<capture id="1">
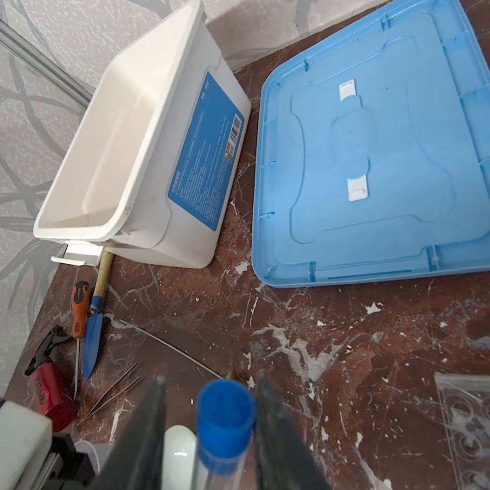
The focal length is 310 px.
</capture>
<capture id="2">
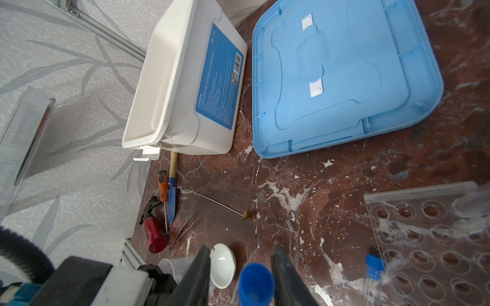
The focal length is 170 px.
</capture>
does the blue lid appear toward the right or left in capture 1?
right

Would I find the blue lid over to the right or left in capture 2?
right

